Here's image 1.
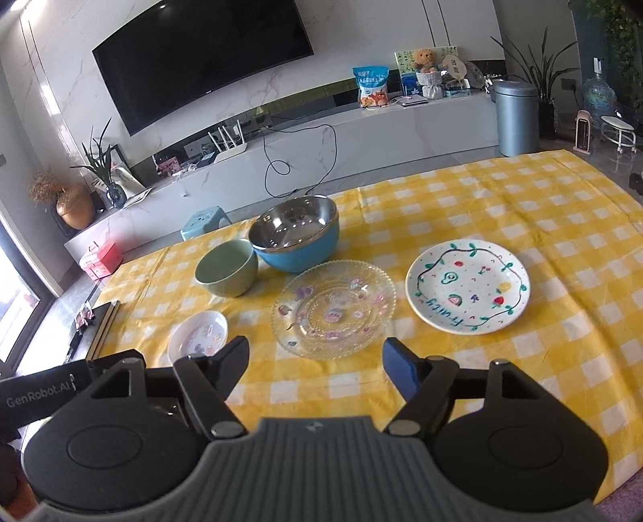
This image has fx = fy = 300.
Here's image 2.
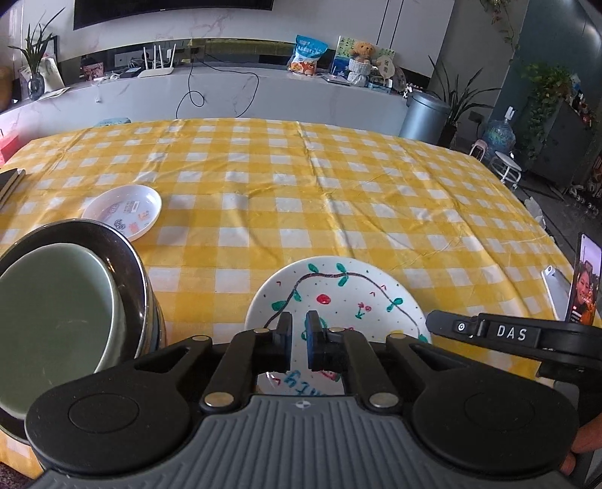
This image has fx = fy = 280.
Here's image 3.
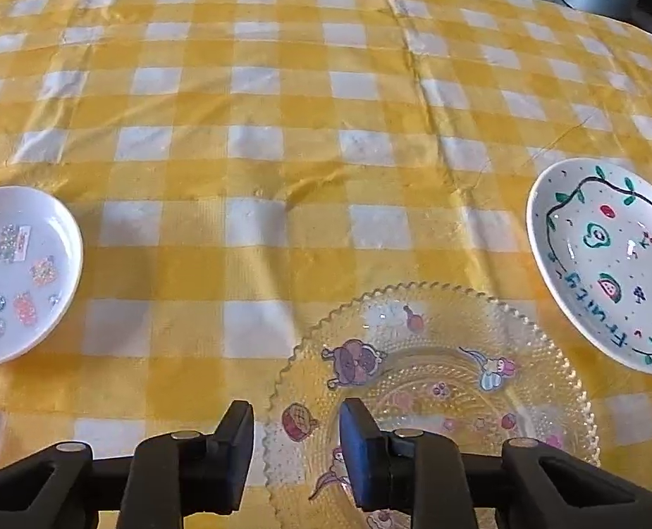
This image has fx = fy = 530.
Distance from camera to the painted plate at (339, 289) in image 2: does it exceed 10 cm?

yep

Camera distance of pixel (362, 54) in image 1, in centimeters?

132.7 cm

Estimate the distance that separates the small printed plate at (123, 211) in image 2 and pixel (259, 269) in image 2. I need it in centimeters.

17.3 cm

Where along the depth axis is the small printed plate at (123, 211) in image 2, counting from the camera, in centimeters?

26.7 cm

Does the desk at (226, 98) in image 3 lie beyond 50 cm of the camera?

nope

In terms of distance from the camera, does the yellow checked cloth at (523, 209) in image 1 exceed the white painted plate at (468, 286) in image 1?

yep

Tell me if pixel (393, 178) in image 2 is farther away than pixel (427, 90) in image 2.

nope

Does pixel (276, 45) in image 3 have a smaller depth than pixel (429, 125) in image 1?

yep

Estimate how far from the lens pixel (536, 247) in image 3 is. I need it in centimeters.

25.8 cm

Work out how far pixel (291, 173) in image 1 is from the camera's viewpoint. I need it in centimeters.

154.1 cm

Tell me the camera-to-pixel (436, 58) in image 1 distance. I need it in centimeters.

126.8 cm

